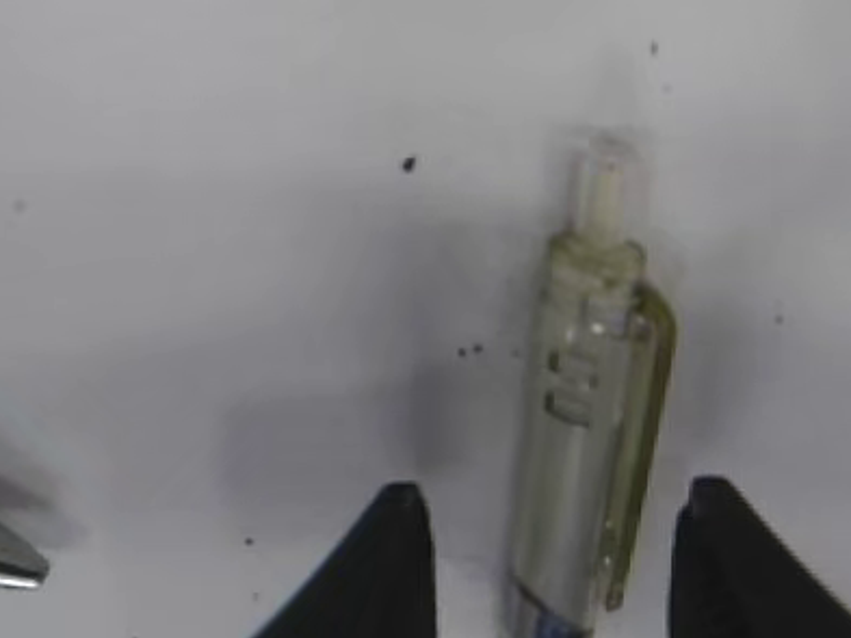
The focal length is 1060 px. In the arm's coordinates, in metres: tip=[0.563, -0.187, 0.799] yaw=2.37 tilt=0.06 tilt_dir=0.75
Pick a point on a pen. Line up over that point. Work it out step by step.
Pen: at (581, 399)
Spot straight below the gripper: (547, 500)
Offset right in the picture ~ 0.004 m
Offset up in the picture ~ 0.013 m
Picture right, in the arm's axes = (cos(yaw), sin(yaw)) = (cos(2.37), sin(2.37)) = (-0.717, 0.697)
Picture up, in the arm's axes = (-sin(yaw), cos(yaw)) = (-0.697, -0.717)
Move = offset right * picture right + offset up * picture up = 0.004 * (-0.717, 0.697) + 0.013 * (-0.697, -0.717) = (-0.012, -0.007) m
Goal = tip + move = (0.563, -0.187) + (-0.012, -0.007) = (0.551, -0.194) m
Distance to move = sqrt((-0.012)**2 + (-0.007)**2) = 0.014 m
Lined up before moving (within 0.02 m)? 0.014 < 0.02, so yes
